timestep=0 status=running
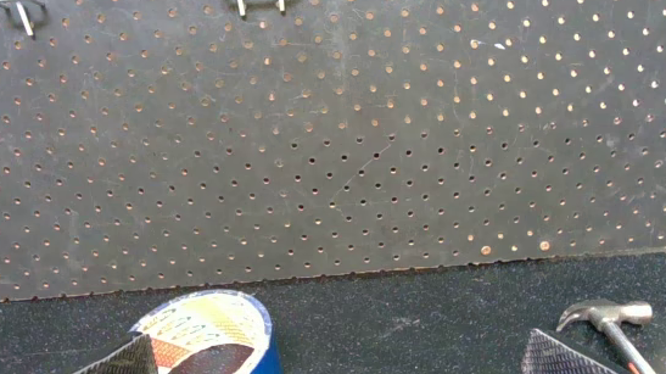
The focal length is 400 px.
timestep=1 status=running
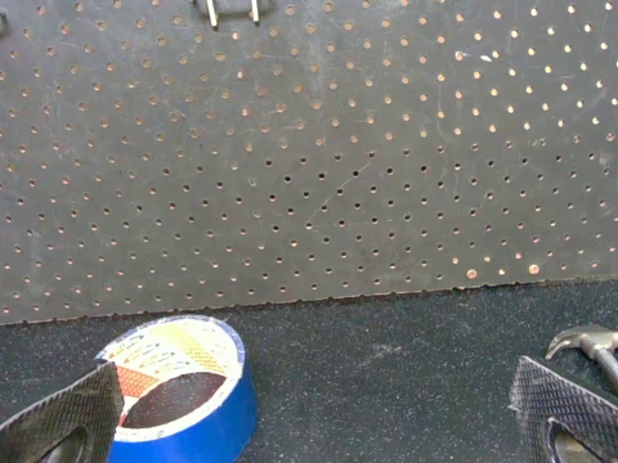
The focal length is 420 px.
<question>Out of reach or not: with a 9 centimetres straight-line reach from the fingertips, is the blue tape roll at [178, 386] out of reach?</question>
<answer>Yes</answer>
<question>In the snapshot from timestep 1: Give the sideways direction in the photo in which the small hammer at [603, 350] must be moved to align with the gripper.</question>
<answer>left</answer>
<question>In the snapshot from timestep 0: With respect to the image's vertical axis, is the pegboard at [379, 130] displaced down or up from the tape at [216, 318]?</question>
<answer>up</answer>
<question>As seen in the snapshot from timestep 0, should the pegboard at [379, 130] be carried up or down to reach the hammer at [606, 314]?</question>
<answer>down</answer>
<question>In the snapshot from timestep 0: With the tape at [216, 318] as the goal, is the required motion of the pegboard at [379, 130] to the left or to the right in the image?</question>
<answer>left</answer>
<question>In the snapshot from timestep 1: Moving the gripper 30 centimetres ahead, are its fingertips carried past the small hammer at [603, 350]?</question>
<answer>Yes</answer>
